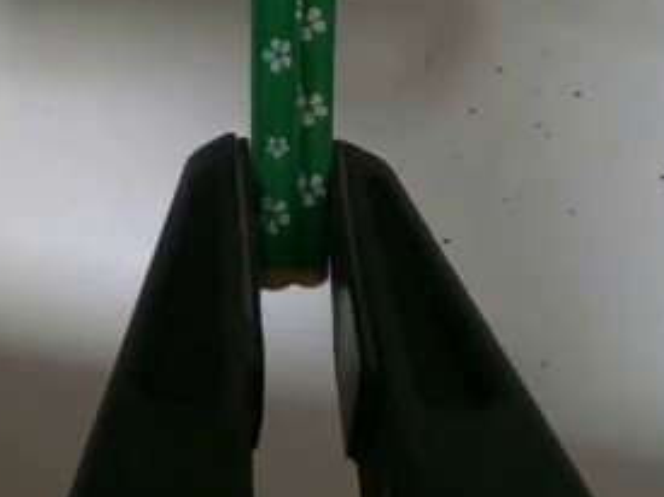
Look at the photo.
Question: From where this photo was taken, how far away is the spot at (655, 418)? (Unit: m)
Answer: Its depth is about 0.201 meters.

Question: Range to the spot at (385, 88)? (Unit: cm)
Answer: 16.7 centimeters.

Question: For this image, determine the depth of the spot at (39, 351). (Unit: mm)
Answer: Close to 197 millimeters.

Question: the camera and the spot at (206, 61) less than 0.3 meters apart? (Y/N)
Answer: Y

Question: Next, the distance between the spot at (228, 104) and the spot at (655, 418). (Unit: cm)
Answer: Approximately 12.5 centimeters.

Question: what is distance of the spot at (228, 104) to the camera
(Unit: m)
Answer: That's 0.169 meters.

